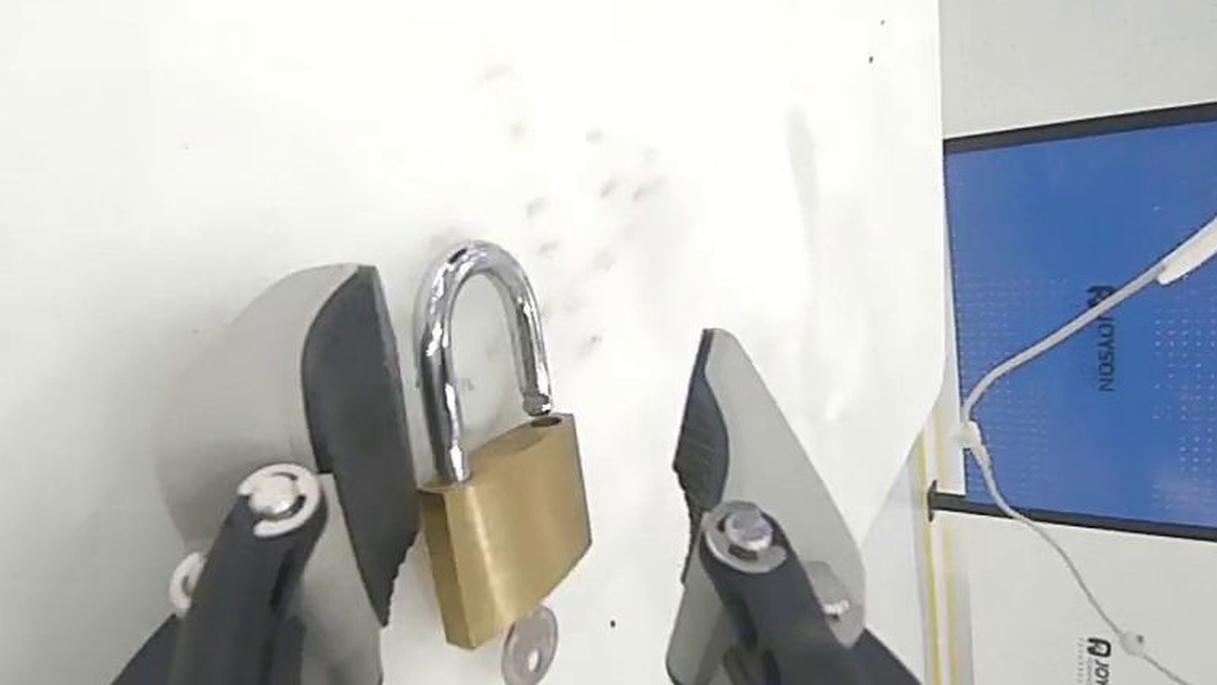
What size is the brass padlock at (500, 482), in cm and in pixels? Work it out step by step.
Actual size ≈ 7.5 cm
Endpoints: (475, 242), (515, 620)
Size in the image = √((515 - 475)² + (620 - 242)²) = 380 px
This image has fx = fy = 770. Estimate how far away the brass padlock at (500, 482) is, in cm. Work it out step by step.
Distance from the camera = focal length · actual size / size in the image = 770 · 7.5 / 380 = 15.2 cm
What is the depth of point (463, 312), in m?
0.157
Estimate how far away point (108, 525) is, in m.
0.106
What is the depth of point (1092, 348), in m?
2.696
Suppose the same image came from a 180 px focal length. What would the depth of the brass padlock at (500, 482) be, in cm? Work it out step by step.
Distance from the camera = focal length · actual size / size in the image = 180 · 7.5 / 380 = 3.6 cm
